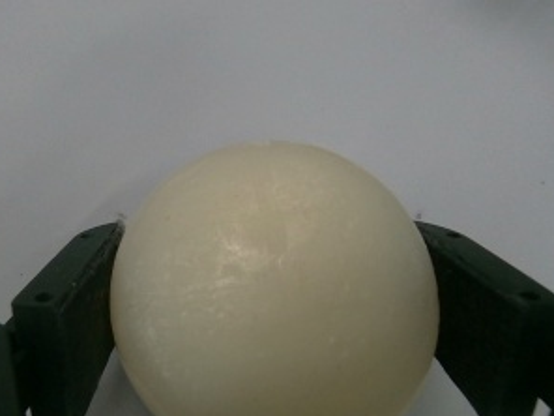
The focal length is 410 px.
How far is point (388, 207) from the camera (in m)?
0.078
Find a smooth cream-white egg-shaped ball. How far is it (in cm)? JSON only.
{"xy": [274, 306], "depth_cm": 6.8}
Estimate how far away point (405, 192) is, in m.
0.123
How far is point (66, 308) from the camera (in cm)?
6.6
